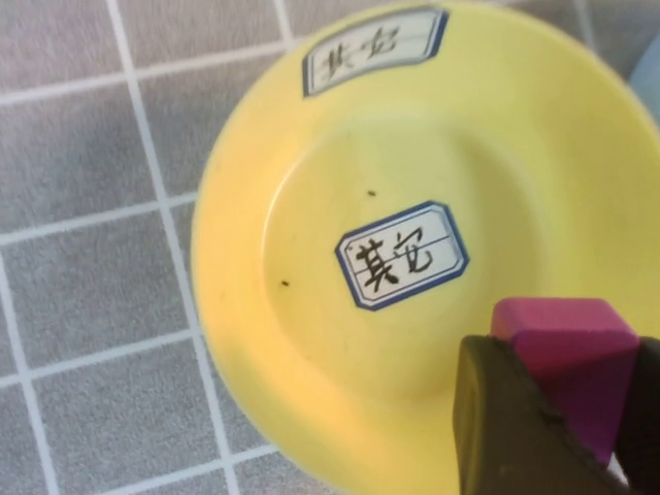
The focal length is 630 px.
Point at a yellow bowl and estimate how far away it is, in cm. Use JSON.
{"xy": [309, 340], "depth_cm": 18.1}
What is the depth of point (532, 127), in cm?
17.4
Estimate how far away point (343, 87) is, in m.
0.167
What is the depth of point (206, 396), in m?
0.179
